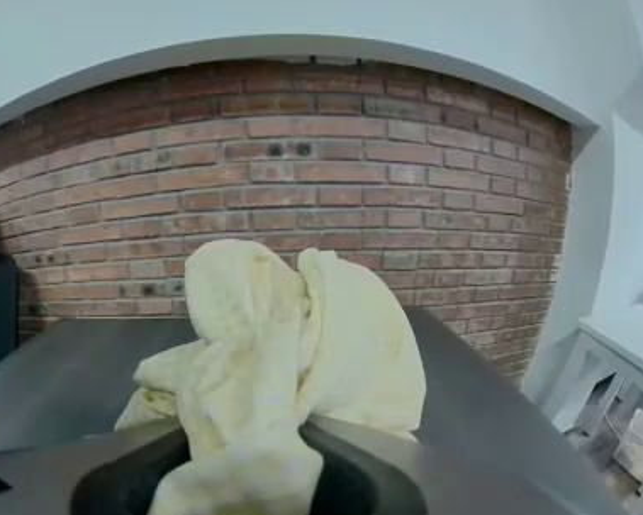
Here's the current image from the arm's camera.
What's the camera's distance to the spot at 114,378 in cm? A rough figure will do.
36 centimeters
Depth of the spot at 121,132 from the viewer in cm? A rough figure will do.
50 centimeters
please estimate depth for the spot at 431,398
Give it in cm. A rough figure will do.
41 centimeters
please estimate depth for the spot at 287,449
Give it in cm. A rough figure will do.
7 centimeters
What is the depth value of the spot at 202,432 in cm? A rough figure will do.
7 centimeters
